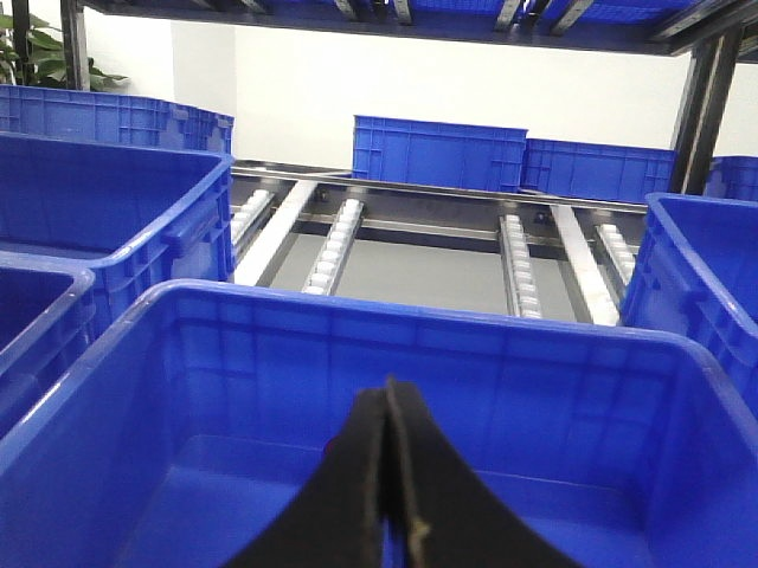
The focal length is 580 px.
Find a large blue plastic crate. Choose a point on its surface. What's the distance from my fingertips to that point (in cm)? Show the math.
Where the fingertips would meet: at (386, 429), depth ≈ 11.7 cm
Large blue plastic crate: at (393, 150), depth ≈ 139.0 cm
Ahead = object depth − fingertip depth = 139.0 − 11.7 = 127.3 cm
Right of the fingertips ≈ 2.4 cm
Down from the fingertips ≈ -32.2 cm
Distance = √(ahead² + right² + down²) = √(127.3² + 2.4² + (-32.2)²) = 131.3 cm
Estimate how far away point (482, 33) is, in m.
1.90
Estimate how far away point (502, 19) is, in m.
1.69
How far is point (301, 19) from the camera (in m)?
1.92
